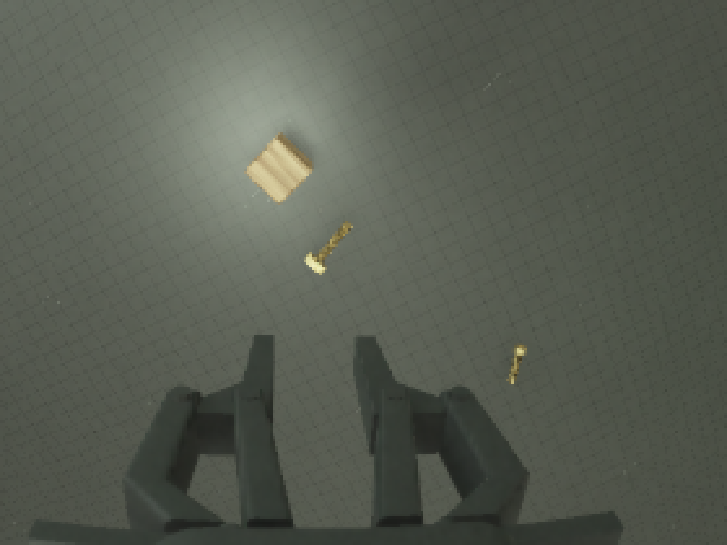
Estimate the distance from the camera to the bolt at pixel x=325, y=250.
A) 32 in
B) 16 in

B

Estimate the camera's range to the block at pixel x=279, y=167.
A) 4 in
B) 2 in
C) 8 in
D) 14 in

D

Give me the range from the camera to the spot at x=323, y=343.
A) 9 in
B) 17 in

B

